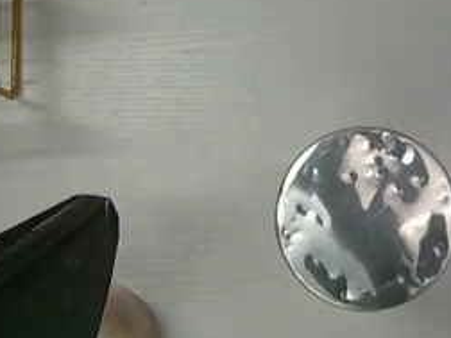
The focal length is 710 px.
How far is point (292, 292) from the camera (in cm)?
35.9
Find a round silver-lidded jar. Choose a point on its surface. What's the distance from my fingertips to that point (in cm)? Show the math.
Where the fingertips would meet: at (312, 212), depth: about 14.9 cm
Round silver-lidded jar: at (367, 204), depth: about 21.7 cm
Forward = object depth - fingertip depth = 21.7 - 14.9 = 6.8 cm
Right of the fingertips: about 1.7 cm
Down from the fingertips: about 0.7 cm
Straight-line distance = sqrt(forward^2 + right^2 + down^2) = sqrt(6.8^2 + 1.7^2 + 0.7^2) = 7.0 cm
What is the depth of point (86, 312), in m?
0.134
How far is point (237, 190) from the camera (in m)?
0.368
